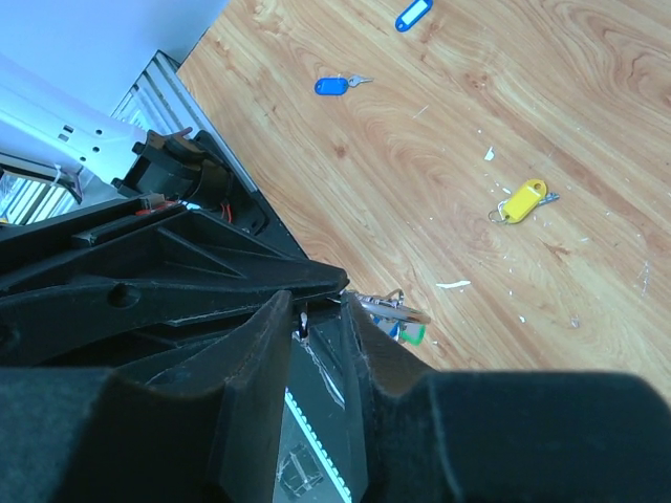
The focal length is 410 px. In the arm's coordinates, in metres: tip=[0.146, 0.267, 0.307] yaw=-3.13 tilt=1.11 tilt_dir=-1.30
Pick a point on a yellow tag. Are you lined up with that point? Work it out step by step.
Yellow tag: pixel (525, 199)
Where the gripper would land if lowered vertically: (330, 303)
Error right in the image ≈ 0.066 m
Error up in the image ≈ 0.109 m
Image right, in the arm's axes = (cos(yaw), sin(yaw)) = (cos(-3.13), sin(-3.13)) = (-1.000, -0.012)
Image up, in the arm's axes = (-sin(yaw), cos(yaw)) = (0.012, -1.000)
Move = error right × image right + error up × image up = 0.066 × (-1.000, -0.012) + 0.109 × (0.012, -1.000) = (-0.065, -0.110) m
Target = tip + move = (0.146, 0.267) + (-0.065, -0.110) = (0.081, 0.157) m
Length of the move = √((-0.065)² + (-0.110)²) = 0.128 m
Lined up (within 0.02 m)? 0.128 ≥ 0.02, so no
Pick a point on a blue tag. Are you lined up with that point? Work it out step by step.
Blue tag: pixel (329, 86)
Where the gripper would land if lowered vertically: (330, 303)
Error right in the image ≈ -0.147 m
Error up in the image ≈ 0.288 m
Image right, in the arm's axes = (cos(yaw), sin(yaw)) = (cos(-3.13), sin(-3.13)) = (-1.000, -0.012)
Image up, in the arm's axes = (-sin(yaw), cos(yaw)) = (0.012, -1.000)
Move = error right × image right + error up × image up = -0.147 × (-1.000, -0.012) + 0.288 × (0.012, -1.000) = (0.150, -0.286) m
Target = tip + move = (0.146, 0.267) + (0.150, -0.286) = (0.296, -0.019) m
Length of the move = √(0.150² + (-0.286)²) = 0.323 m
Lined up (within 0.02 m)? 0.323 ≥ 0.02, so no
